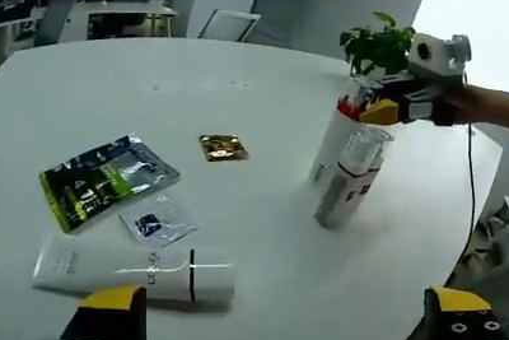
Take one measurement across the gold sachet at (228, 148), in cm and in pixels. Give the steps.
Physical size ≈ 6.5 cm
Opposite edges: (202, 148), (244, 148)
Size in pixels = 244 - 202 = 42 px
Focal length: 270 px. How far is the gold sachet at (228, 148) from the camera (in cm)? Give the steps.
Distance = focal length · physical size / size in pixels = 270 · 6.5 / 42 = 41.8 cm
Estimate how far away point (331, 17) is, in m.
2.716
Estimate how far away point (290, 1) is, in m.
3.050
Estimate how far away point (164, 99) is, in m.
0.477
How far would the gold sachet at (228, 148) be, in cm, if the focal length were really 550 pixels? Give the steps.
Distance = focal length · physical size / size in pixels = 550 · 6.5 / 42 = 85.1 cm
